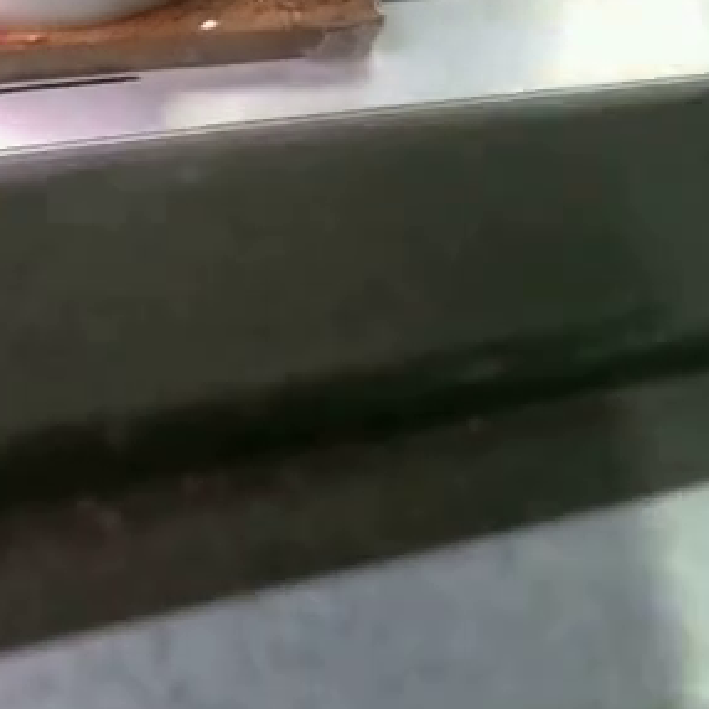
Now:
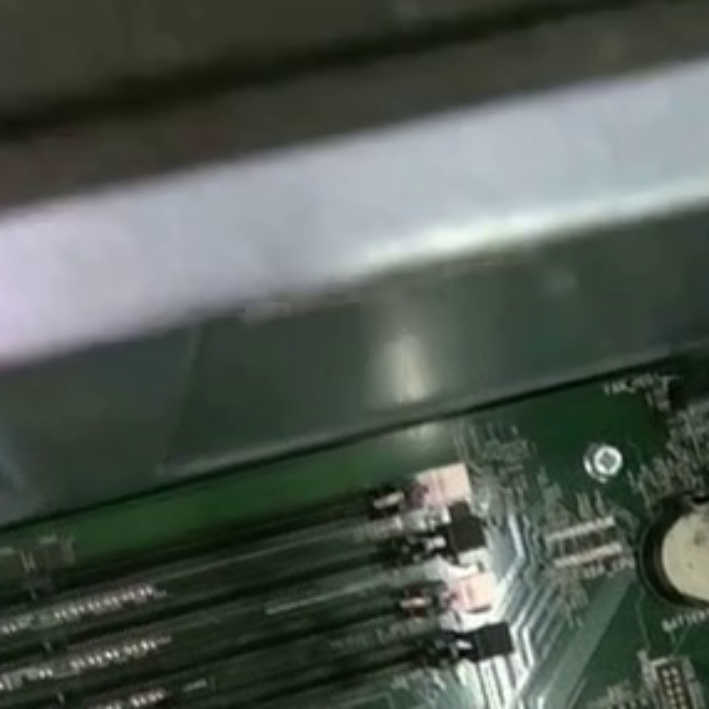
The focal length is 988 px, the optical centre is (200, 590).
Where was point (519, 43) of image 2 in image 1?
moved
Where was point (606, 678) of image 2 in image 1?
out of view
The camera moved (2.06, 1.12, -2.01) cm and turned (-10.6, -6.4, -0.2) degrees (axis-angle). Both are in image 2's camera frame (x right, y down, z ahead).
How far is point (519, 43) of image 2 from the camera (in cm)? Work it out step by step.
Same point in image 1: it moved, so can't triangulate
Estimated depth ≈ 4.7 cm
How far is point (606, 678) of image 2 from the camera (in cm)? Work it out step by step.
Same point in image 1: out of view, so can't triangulate
Estimated depth ≈ 20.2 cm
